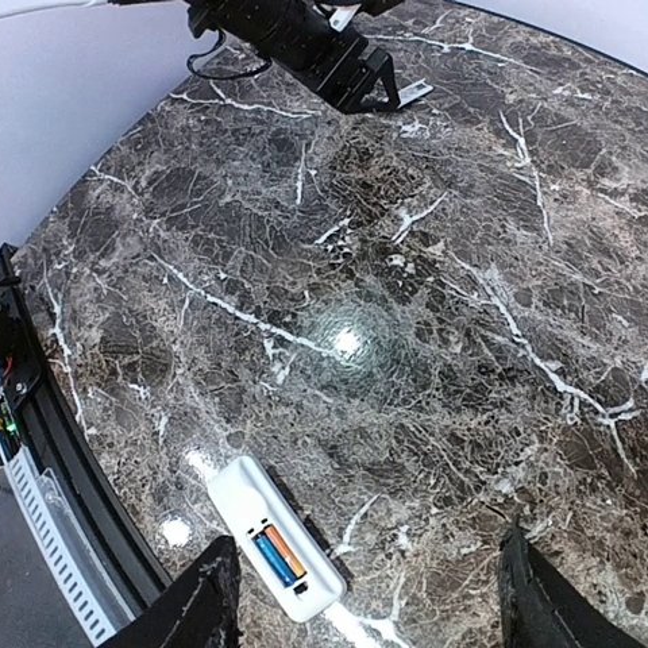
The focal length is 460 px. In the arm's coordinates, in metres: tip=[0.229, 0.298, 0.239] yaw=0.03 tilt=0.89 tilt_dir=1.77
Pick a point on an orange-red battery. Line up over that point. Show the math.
Orange-red battery: at (273, 533)
Going straight down, the gripper lands at: (437, 532)
Error right in the image ≈ -0.115 m
Error up in the image ≈ -0.002 m
Image right, in the arm's axes = (cos(yaw), sin(yaw)) = (cos(0.03), sin(0.03)) = (1.000, 0.030)
Image up, in the arm's axes = (-sin(yaw), cos(yaw)) = (-0.030, 1.000)
Move = error right × image right + error up × image up = -0.115 × (1.000, 0.030) + (-0.002) × (-0.030, 1.000) = (-0.115, -0.005) m
Target = tip + move = (0.229, 0.298) + (-0.115, -0.005) = (0.114, 0.293) m
Distance to move = √((-0.115)² + (-0.005)²) = 0.115 m
Lined up before moving (within 0.02 m)? 0.115 ≥ 0.02, so no
